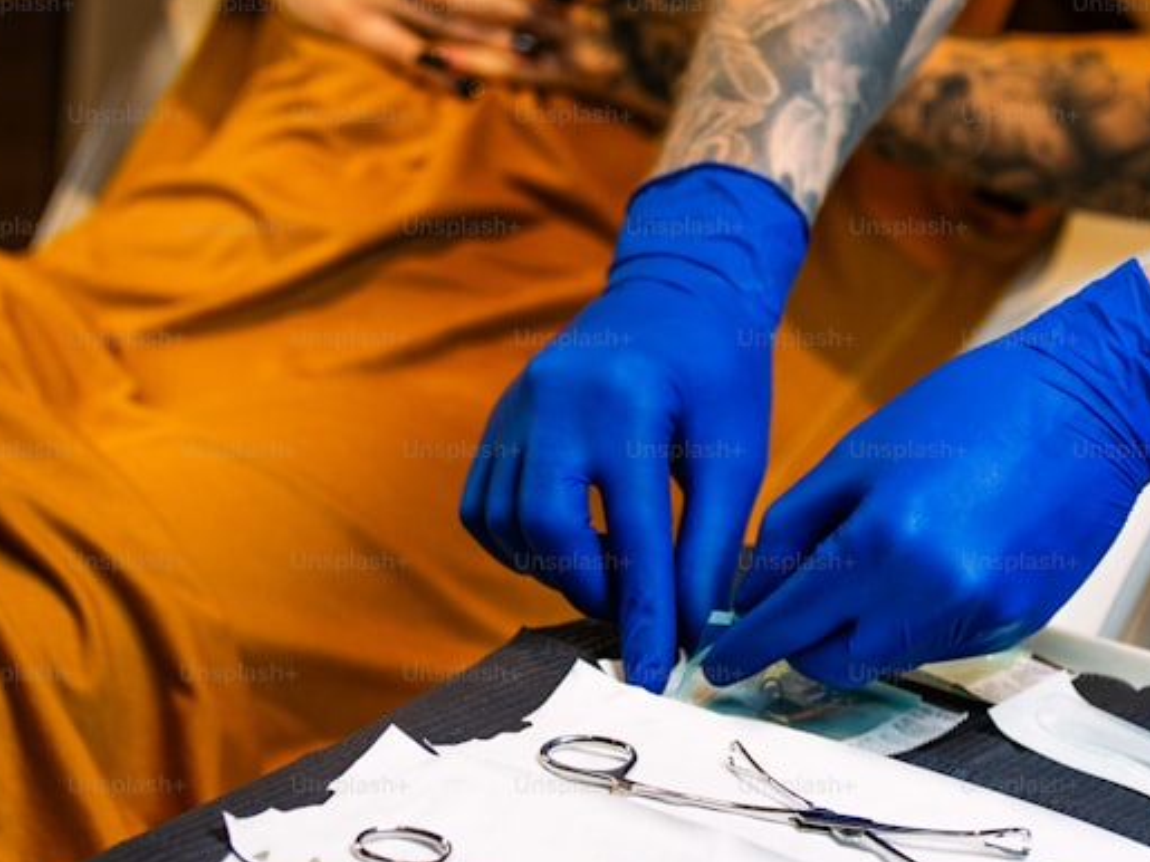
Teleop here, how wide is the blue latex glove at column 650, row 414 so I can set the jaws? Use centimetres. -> 9.2 cm.
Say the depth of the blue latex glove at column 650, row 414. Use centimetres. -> 121.9 cm.
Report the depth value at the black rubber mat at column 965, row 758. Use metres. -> 1.091 m.
